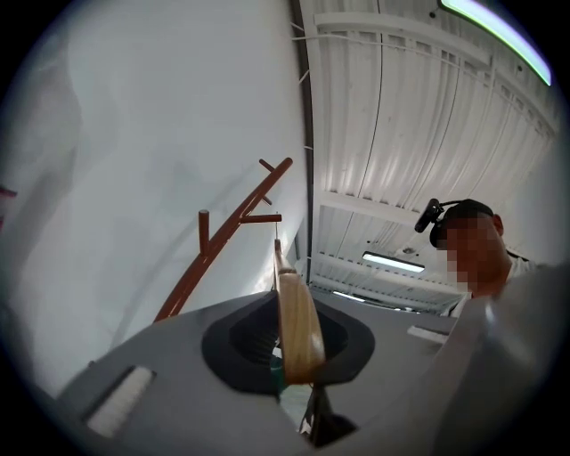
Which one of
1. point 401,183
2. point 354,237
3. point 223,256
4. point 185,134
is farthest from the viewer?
point 354,237

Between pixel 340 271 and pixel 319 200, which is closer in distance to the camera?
pixel 319 200

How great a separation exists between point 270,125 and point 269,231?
2.409 feet

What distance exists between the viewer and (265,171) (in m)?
0.797

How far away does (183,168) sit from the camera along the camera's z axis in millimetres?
355

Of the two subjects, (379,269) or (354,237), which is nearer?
(354,237)

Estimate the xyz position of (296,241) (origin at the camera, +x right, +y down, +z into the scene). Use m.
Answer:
(0.259, 0.298, 2.675)

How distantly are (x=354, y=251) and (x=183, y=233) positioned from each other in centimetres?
289.3

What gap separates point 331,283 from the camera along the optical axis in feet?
13.874

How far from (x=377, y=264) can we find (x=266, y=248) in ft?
9.175

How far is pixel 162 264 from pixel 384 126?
5.963 ft

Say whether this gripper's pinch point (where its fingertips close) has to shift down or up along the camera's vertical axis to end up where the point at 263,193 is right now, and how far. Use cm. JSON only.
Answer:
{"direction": "up", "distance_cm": 14.4}

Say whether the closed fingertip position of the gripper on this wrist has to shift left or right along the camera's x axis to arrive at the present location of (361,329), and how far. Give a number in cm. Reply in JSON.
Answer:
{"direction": "right", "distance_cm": 3.2}

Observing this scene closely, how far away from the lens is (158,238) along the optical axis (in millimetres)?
330

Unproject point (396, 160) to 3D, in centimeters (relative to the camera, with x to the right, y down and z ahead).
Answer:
(119.7, -69.9, 108.7)

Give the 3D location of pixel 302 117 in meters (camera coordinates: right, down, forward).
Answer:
(0.184, -1.056, 1.077)

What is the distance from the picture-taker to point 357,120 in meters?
0.998

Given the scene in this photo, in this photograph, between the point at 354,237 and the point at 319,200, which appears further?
the point at 354,237

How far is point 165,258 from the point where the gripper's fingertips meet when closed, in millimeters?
473

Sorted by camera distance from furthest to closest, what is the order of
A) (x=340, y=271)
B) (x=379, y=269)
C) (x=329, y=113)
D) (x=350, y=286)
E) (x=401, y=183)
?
(x=350, y=286), (x=340, y=271), (x=379, y=269), (x=401, y=183), (x=329, y=113)

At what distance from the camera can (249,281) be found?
37.03 inches

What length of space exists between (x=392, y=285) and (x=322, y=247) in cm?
237.3

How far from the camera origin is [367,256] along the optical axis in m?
2.012

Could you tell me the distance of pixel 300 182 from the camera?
1.464 m

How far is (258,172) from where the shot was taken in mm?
733

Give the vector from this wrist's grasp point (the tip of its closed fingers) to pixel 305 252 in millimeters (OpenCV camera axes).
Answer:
(513, 533, 2921)

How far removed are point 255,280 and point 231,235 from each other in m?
0.850
